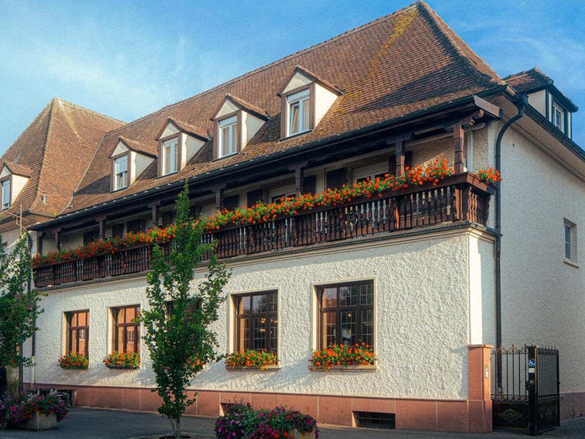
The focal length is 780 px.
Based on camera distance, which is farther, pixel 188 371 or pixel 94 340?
pixel 94 340

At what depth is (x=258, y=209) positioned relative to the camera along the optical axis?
20291 mm

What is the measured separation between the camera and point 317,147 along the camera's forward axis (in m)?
19.5

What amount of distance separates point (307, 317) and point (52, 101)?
2345 cm

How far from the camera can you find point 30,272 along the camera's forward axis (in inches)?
906

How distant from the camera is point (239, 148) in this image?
23.5 metres

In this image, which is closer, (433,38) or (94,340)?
(433,38)

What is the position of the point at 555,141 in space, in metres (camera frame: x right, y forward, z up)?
(6.81, 20.32, 2.04)

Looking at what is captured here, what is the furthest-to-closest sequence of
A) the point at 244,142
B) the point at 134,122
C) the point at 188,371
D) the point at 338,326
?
the point at 134,122, the point at 244,142, the point at 338,326, the point at 188,371

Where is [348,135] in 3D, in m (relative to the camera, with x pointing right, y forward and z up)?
(1.34, 18.68, 2.00)

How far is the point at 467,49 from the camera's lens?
21.7 metres

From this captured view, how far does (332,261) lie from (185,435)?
534cm

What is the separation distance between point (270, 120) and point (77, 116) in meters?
16.6

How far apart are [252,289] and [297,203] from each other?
2.88m

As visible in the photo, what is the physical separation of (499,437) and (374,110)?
8.59 metres

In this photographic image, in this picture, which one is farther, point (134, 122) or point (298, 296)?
point (134, 122)

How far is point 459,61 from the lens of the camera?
19553 mm

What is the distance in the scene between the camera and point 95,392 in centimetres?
2533

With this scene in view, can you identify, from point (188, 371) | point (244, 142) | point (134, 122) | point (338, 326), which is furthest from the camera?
point (134, 122)

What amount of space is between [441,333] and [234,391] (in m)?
6.47

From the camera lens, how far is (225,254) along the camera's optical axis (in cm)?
2140

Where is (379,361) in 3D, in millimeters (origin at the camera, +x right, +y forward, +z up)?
(1947, 17670, -3173)

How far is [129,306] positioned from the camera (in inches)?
974
